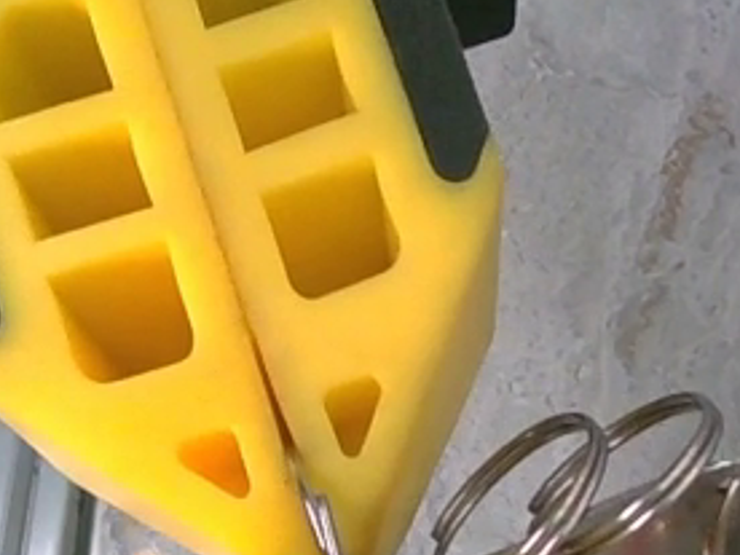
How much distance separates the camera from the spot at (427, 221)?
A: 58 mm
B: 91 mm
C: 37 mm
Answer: B
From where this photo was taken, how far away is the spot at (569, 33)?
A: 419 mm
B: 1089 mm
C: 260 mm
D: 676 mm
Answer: A
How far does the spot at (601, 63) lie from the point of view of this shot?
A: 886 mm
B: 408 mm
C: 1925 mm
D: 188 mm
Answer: B
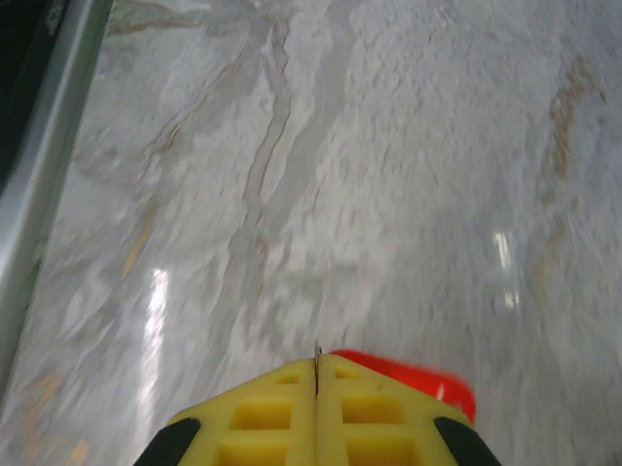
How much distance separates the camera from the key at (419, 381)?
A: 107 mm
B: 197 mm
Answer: A
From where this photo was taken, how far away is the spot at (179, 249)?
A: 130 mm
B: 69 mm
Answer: A
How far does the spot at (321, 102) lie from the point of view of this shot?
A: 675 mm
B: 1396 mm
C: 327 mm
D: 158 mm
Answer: D
